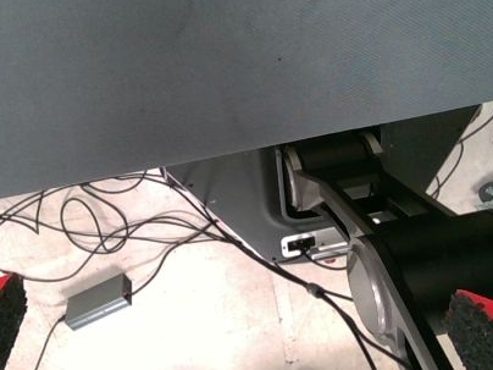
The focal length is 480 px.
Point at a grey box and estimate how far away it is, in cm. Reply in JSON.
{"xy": [107, 297], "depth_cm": 141.9}
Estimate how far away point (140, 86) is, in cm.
20.2
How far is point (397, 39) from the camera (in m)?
0.20
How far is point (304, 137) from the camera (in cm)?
22.3
